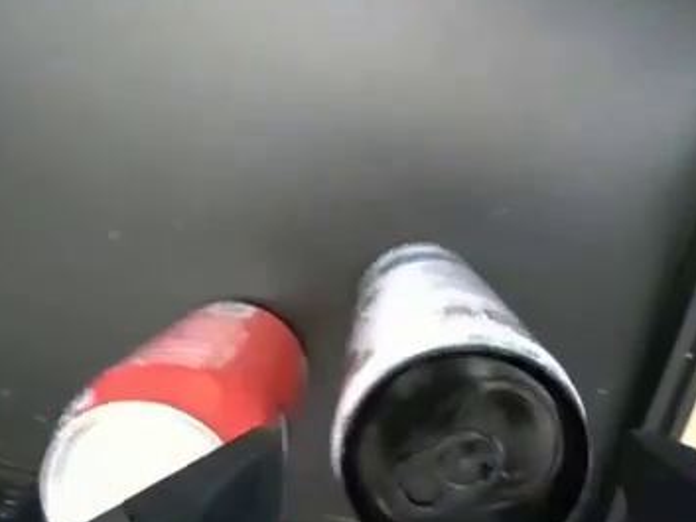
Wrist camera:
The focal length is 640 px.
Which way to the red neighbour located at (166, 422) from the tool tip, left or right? Left.
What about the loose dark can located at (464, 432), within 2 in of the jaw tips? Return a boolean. True
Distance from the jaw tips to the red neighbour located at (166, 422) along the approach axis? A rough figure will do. Around 0.05 m.
